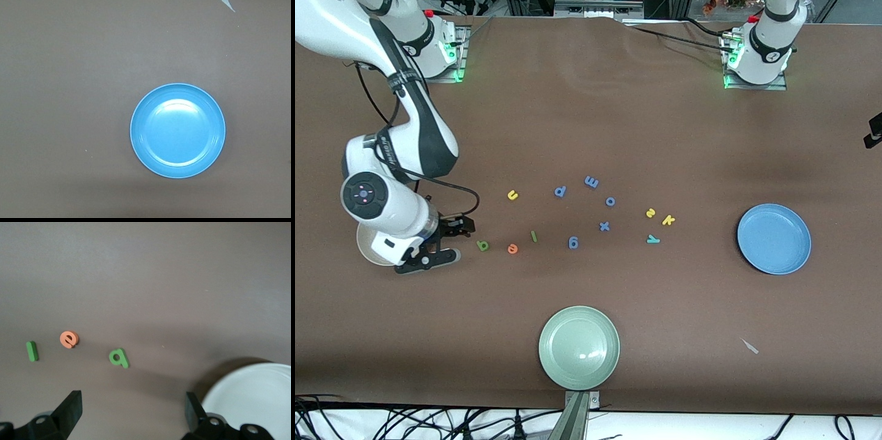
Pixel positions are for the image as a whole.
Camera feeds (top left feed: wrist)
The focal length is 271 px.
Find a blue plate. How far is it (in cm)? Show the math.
Position in the image: (177, 131)
Edge pixels: (129, 130), (225, 130)
Size in pixels = 225 - 129 = 96 px
Physical size ≈ 19.9 cm
Depth = focal length × physical size / size in pixels = 271 × 19.9 / 96 = 56.2 cm
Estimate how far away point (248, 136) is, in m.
0.595
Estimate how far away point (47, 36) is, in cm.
54.7
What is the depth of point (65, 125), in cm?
56.7
